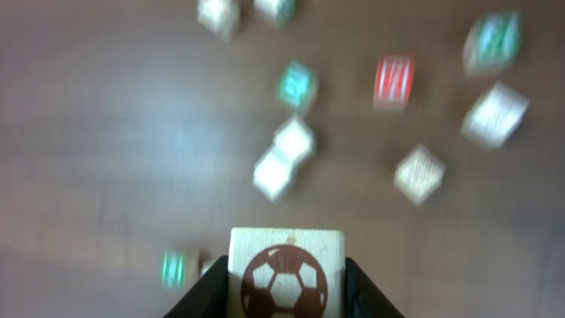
The spot at pixel (270, 38) appears at a camera distance of 34.8 centimeters.
In camera coordinates, the spot at pixel (13, 146) has a depth of 43.9 centimeters.
A string stretched from the spot at pixel (270, 38) to the spot at pixel (196, 291) would measure 32.5 centimeters.
The estimated distance from the spot at pixel (174, 303) to the spot at pixel (13, 146) is 32.6 centimeters.
